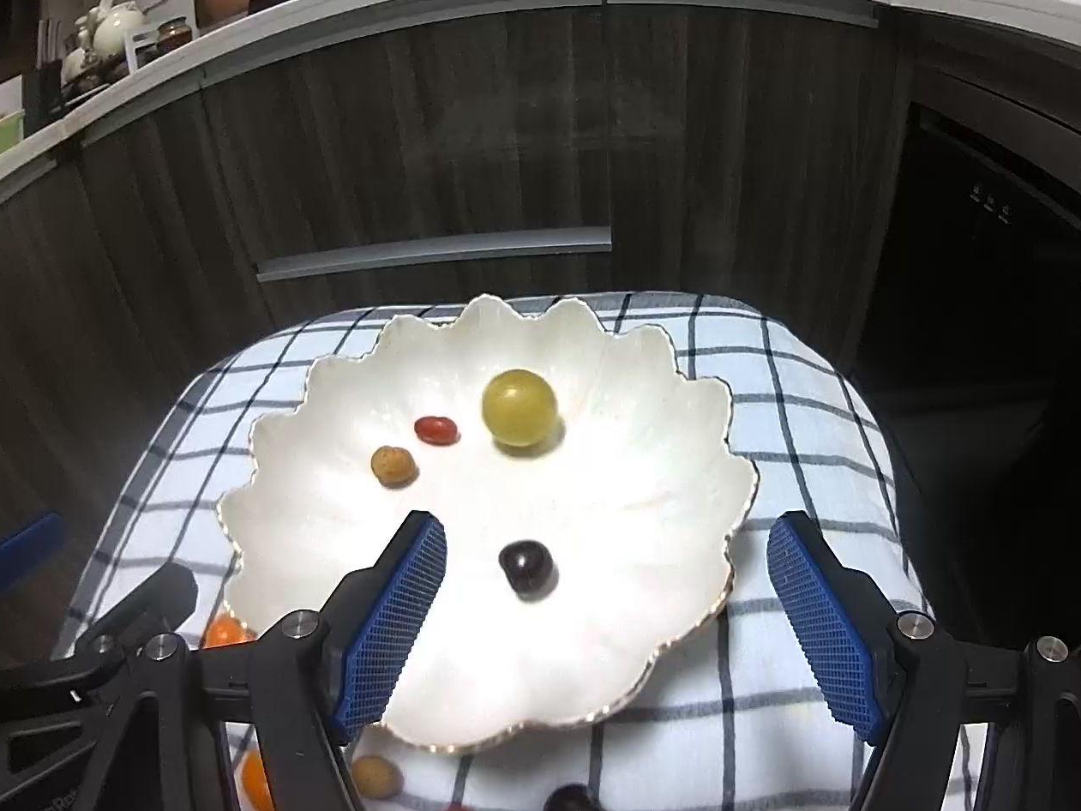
Before I do anything, I need to know how wide the yellow-green round fruit is. Report lengths in centimetres. 4.6 centimeters.
how far is the small red tomato @ x=436, y=429 from the white scalloped dish @ x=650, y=467 in real life
Report lengths in centimetres. 14.1 centimeters.
The tan longan @ x=393, y=465 from the yellow-green round fruit @ x=519, y=409, distance, in centimetres? 8.7 centimeters.
